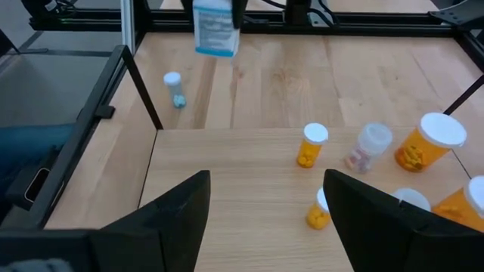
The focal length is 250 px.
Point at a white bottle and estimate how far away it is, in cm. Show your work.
Position in the image: (217, 35)
Endpoints: (194, 28), (234, 28)
Size in the image = 234 - 194 = 40 px
True size ≈ 4.5 cm
Distance = focal length · true size / size in the image = 250 · 4.5 / 40 = 28.1 cm
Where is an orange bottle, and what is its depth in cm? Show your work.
Position in the image: (316, 135)
Endpoints: (301, 143), (321, 147)
Size in the image = √((321 - 301)² + (147 - 143)²) = 20 px
True size ≈ 2.3 cm
Distance = focal length · true size / size in the image = 250 · 2.3 / 20 = 28.8 cm
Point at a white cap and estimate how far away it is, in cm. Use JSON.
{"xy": [441, 128], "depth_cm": 26.3}
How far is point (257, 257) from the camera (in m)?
0.249
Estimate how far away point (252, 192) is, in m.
0.292
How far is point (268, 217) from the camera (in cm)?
27.4
